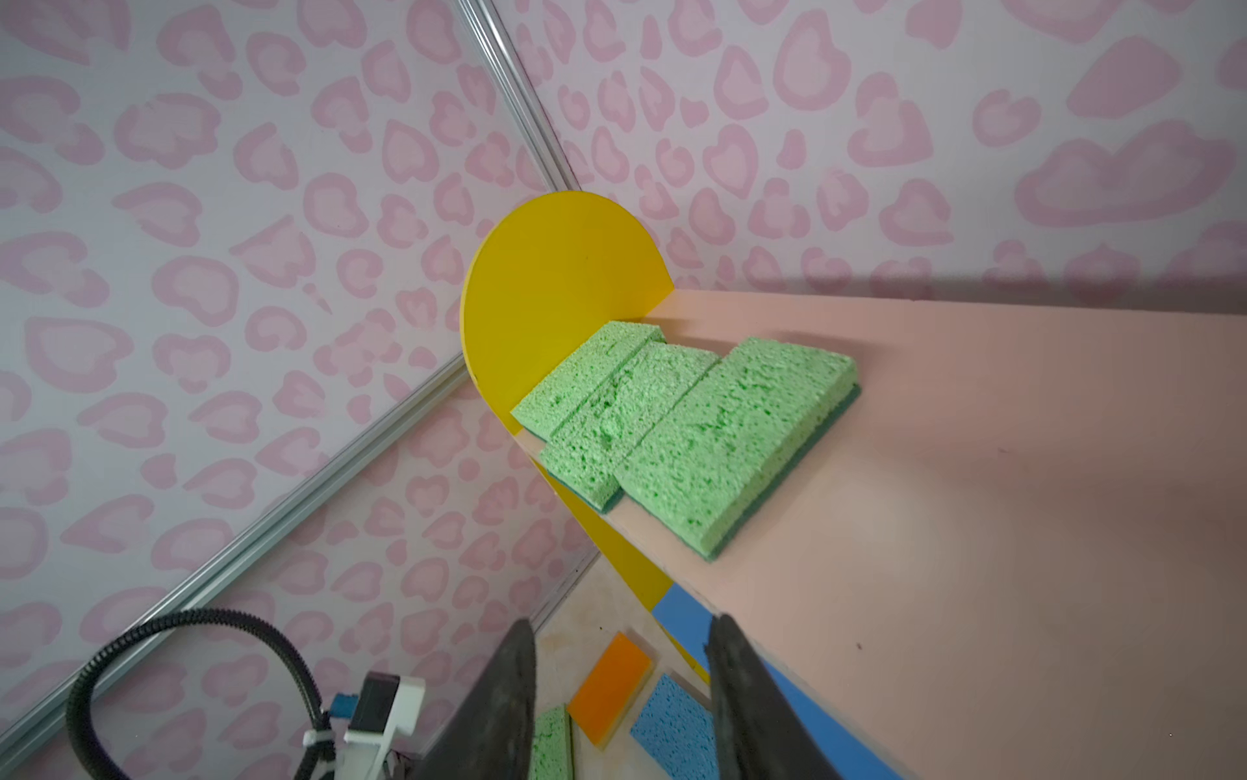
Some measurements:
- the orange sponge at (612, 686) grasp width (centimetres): 7
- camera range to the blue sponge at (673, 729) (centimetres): 51
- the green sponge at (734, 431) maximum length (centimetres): 12
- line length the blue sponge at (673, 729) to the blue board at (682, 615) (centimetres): 15
